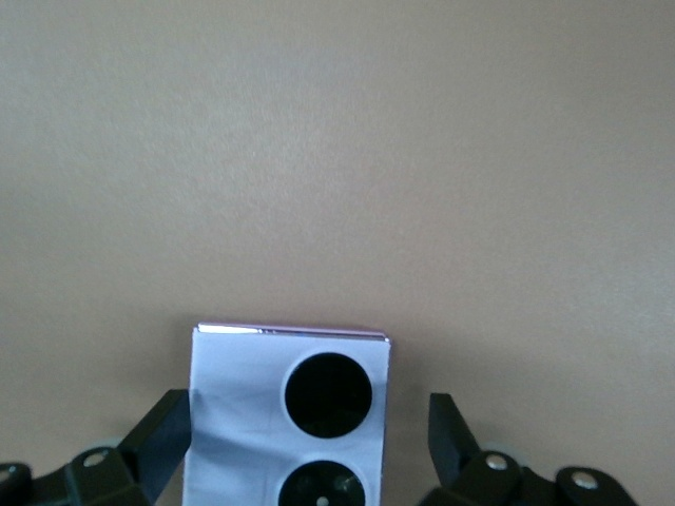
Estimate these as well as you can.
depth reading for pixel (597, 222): 17.7 centimetres
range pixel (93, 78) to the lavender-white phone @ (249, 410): 14.8 centimetres
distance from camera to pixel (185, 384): 16.6 centimetres
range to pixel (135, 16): 16.8 centimetres
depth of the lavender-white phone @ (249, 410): 15.1 centimetres
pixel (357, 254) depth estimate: 17.1 centimetres
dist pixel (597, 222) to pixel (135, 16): 21.6 centimetres
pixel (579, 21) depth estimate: 17.9 centimetres
